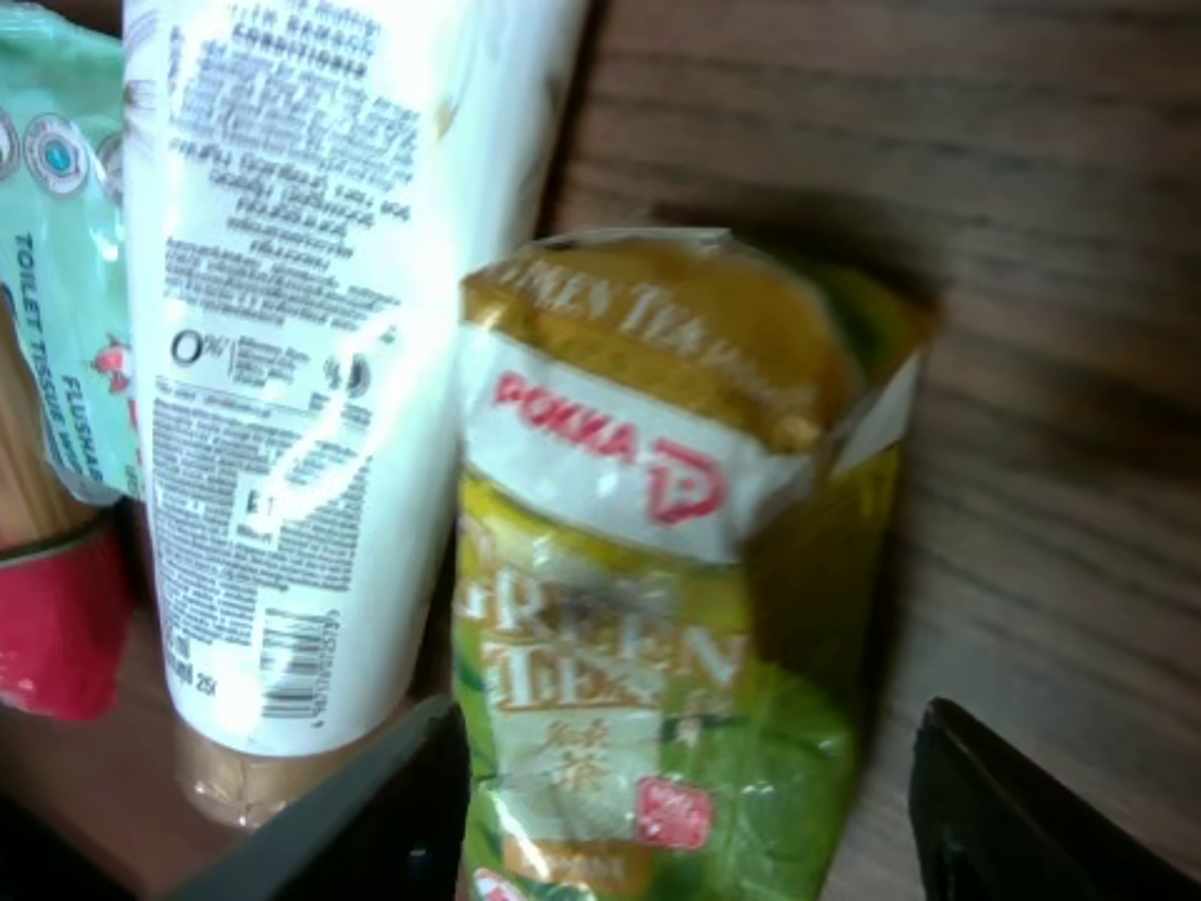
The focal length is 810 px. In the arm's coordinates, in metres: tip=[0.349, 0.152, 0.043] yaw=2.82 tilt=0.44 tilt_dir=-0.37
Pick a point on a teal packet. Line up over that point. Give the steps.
Teal packet: at (23, 71)
Spot straight below the gripper: (716, 695)
Offset right in the image ≈ -0.153 m
Offset up in the image ≈ 0.074 m
Image right, in the arm's axes = (cos(yaw), sin(yaw)) = (cos(2.82), sin(2.82)) = (-0.949, 0.316)
Image up, in the arm's axes = (-sin(yaw), cos(yaw)) = (-0.316, -0.949)
Move = offset right × image right + offset up × image up = -0.153 × (-0.949, 0.316) + 0.074 × (-0.316, -0.949) = (0.122, -0.119) m
Target = tip + move = (0.349, 0.152) + (0.122, -0.119) = (0.471, 0.033) m
Length of the move = √(0.122² + (-0.119)²) = 0.170 m
Lined up before moving (within 0.02 m)? 0.170 ≥ 0.02, so no
